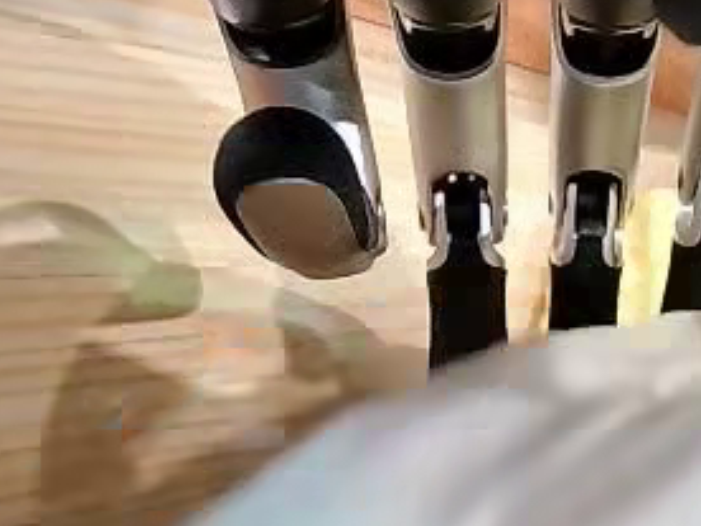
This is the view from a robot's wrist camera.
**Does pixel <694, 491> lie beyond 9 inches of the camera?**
No

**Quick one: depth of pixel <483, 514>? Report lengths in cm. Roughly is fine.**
13 centimeters

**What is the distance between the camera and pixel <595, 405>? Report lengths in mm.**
141 millimeters

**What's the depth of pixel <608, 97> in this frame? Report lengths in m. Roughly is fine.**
0.12 meters

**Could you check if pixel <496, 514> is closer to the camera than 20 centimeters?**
Yes

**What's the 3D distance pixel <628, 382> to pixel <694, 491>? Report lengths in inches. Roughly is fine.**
1 inch

